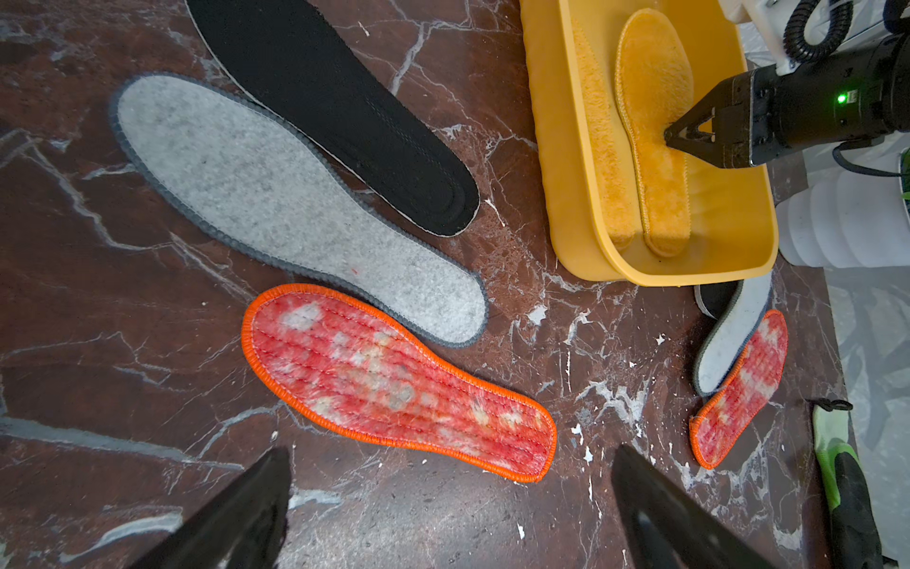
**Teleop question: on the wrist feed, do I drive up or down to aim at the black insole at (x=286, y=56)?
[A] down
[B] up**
B

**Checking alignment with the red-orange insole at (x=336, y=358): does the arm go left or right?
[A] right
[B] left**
B

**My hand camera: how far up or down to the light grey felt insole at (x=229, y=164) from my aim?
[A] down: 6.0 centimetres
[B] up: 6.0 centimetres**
B

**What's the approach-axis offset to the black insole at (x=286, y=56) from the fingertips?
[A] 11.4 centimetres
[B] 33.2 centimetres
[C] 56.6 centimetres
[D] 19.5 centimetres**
D

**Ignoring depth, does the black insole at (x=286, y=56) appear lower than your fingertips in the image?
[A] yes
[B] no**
B

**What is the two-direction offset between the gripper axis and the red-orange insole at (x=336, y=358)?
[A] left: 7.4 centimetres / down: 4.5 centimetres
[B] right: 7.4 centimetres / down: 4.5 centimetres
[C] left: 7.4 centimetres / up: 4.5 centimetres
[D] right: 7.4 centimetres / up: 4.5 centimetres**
A

